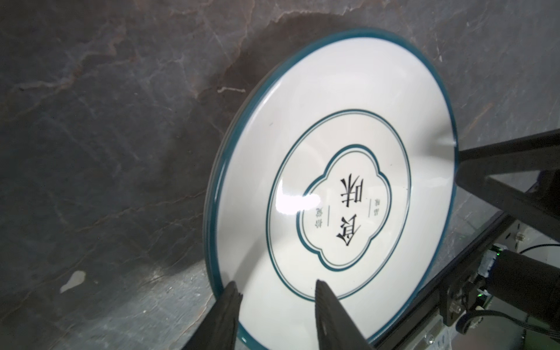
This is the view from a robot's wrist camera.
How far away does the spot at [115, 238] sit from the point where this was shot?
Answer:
Roughly 9.7 cm.
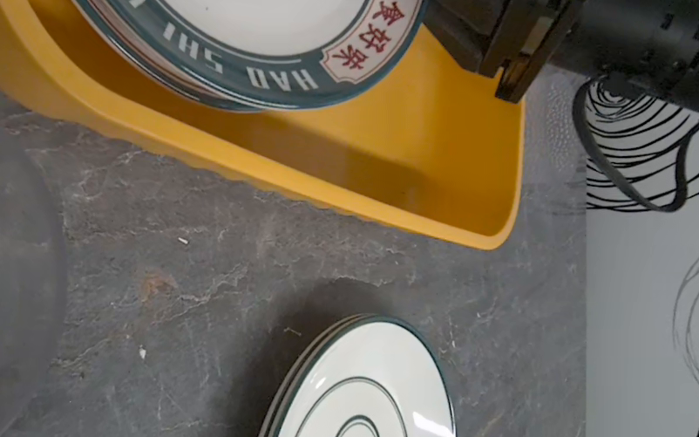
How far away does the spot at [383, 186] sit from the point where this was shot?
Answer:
Roughly 40.6 cm.
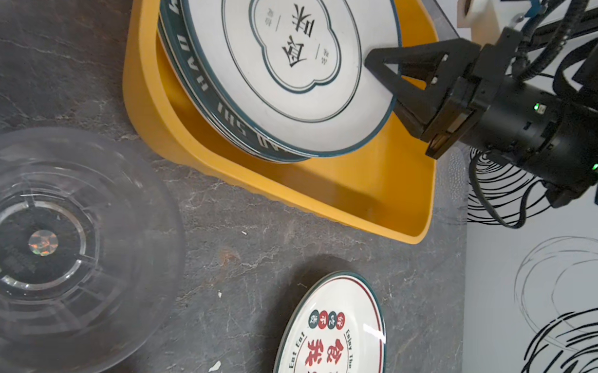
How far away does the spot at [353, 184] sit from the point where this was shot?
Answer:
Roughly 40.4 cm.
